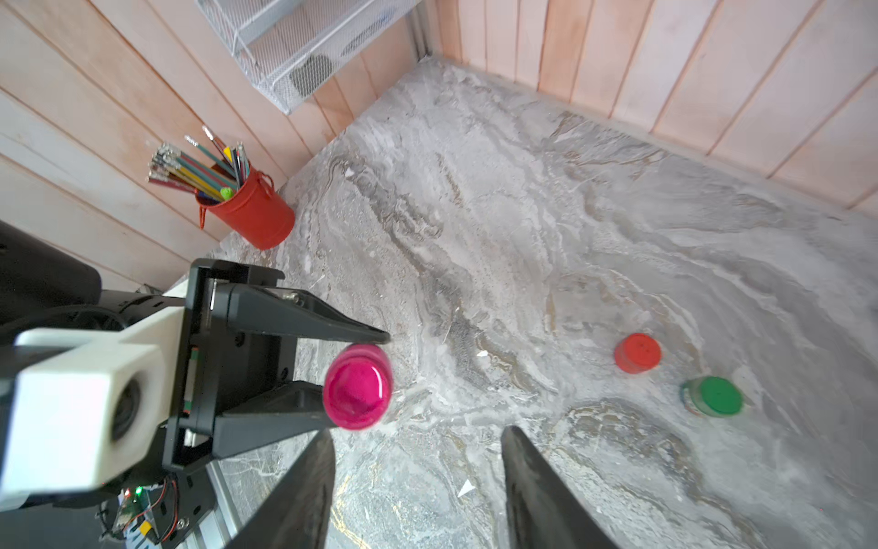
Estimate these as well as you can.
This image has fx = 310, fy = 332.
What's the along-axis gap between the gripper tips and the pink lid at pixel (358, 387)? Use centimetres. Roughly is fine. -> 5
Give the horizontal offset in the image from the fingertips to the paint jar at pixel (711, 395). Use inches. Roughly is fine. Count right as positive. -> 10
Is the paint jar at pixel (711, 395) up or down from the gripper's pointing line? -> down
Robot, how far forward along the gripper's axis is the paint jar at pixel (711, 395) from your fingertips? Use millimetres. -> 140
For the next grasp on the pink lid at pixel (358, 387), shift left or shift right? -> left
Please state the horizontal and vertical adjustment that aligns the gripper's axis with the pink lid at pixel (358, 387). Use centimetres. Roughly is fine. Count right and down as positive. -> (-3, 3)
